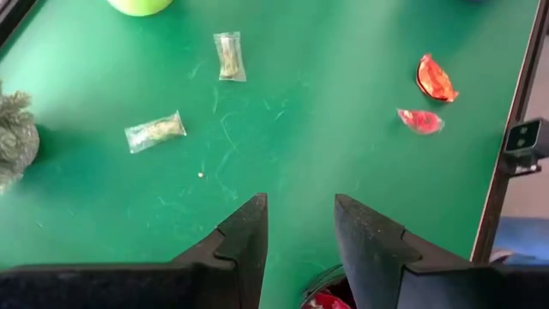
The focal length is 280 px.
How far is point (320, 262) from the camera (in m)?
0.35
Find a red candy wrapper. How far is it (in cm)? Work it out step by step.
Pixel: (431, 76)
Opposite edges: (419, 64), (450, 101)
Size in pixels = √((450 − 419)² + (101 − 64)²) = 48 px
Real size ≈ 6.8 cm
Distance = focal length × real size / size in pixels = 280 × 6.8 / 48 = 39.7 cm
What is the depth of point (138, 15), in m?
0.42
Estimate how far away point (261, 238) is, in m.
0.09
